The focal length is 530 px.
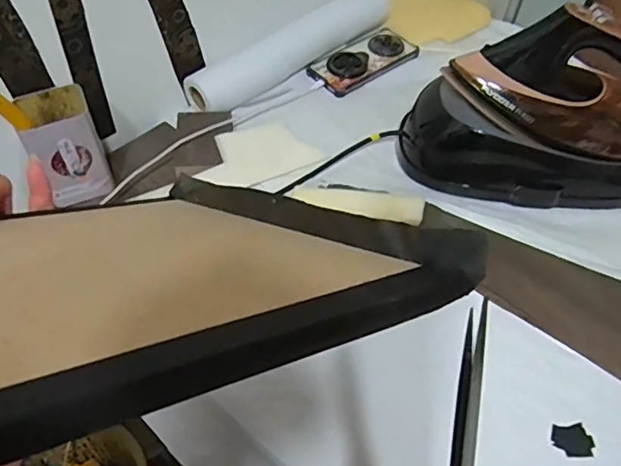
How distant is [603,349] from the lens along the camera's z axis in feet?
1.702

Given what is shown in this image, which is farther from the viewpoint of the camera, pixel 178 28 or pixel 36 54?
pixel 178 28

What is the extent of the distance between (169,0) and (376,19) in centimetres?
33.0

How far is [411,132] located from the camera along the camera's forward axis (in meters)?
0.654

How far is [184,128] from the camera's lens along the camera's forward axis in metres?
0.653

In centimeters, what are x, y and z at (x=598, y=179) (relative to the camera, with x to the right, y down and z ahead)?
(34.7, -6.4, 64.4)

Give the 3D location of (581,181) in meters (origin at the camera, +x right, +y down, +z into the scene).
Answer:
(0.324, -0.061, 0.640)

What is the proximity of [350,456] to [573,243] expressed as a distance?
35.0 centimetres

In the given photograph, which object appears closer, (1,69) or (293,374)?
(293,374)

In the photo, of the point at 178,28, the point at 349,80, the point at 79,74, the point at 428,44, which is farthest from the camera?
the point at 428,44

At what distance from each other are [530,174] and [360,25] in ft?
1.147

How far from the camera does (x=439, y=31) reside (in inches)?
33.98

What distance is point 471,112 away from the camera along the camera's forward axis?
1.981 ft

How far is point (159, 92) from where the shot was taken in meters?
0.693

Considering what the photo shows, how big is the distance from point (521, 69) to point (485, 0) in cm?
35.0

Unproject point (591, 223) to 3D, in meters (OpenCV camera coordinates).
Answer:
(0.323, -0.011, 0.615)

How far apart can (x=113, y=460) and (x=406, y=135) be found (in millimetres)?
821

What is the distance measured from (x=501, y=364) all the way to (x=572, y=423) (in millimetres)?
75

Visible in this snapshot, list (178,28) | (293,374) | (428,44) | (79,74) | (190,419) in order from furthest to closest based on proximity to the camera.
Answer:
(428,44), (178,28), (79,74), (190,419), (293,374)

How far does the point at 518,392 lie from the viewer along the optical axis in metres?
0.494

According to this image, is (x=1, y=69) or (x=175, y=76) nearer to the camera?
(x=1, y=69)

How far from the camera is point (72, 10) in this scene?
56.0 cm

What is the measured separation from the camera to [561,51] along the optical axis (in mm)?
550
